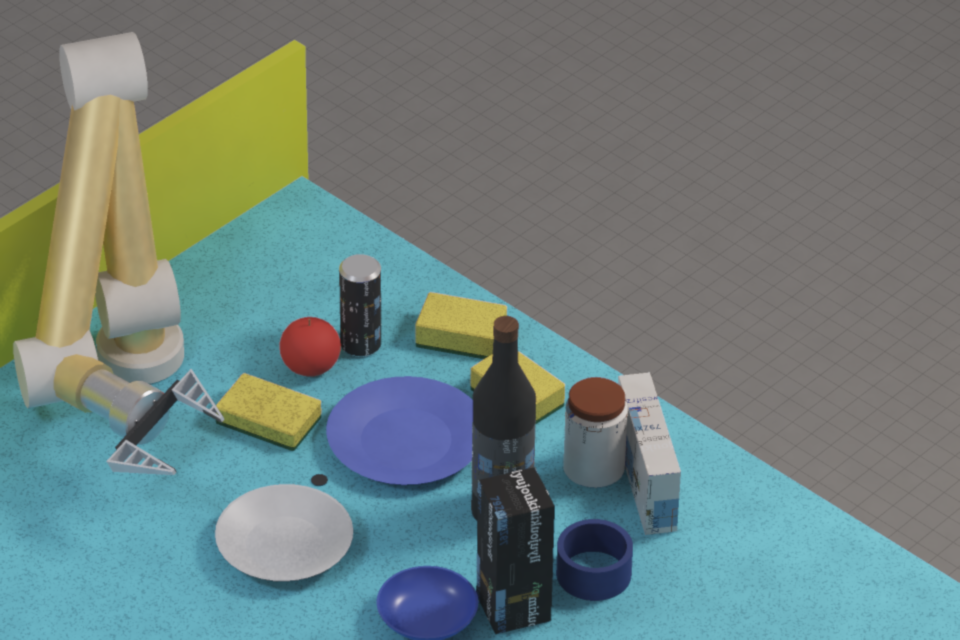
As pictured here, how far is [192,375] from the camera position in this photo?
15.063 ft

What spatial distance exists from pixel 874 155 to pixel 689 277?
0.47m

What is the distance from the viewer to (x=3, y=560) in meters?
4.54

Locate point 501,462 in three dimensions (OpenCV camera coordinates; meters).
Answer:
(0.026, 0.171, 4.512)

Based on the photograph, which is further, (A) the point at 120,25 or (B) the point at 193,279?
(A) the point at 120,25

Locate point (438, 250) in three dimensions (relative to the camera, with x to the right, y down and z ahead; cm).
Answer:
(-6.9, -11.5, 625.7)

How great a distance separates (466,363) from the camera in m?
4.82

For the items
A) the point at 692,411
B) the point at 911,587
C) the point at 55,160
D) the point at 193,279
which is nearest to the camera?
the point at 911,587

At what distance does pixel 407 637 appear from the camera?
14.504 feet

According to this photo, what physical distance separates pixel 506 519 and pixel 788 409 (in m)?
1.70

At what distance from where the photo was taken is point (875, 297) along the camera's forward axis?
6179 millimetres

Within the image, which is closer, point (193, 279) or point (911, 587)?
point (911, 587)

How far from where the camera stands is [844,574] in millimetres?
4537

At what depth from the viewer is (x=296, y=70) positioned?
4.98 metres

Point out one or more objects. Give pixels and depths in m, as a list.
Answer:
- plate (403, 430): 4.714 m

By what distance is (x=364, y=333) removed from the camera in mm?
4792

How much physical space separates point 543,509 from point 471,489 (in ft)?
0.86

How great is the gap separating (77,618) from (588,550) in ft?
2.03
